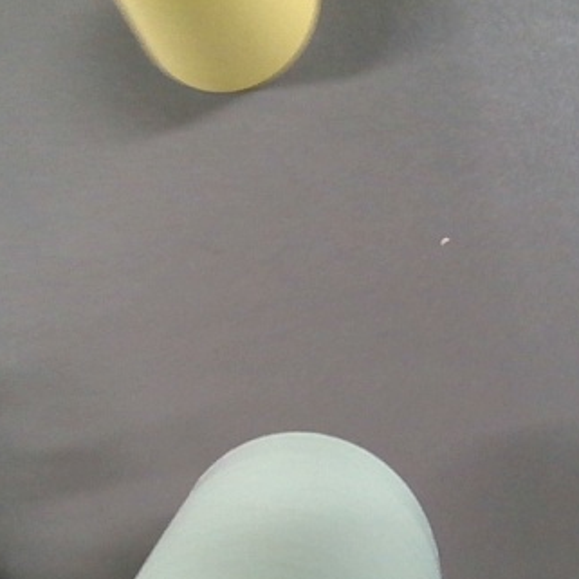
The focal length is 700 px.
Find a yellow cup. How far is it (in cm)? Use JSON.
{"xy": [220, 24], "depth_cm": 23.6}
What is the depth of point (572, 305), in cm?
28.4
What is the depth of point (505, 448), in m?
0.292
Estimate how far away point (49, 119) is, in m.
0.288
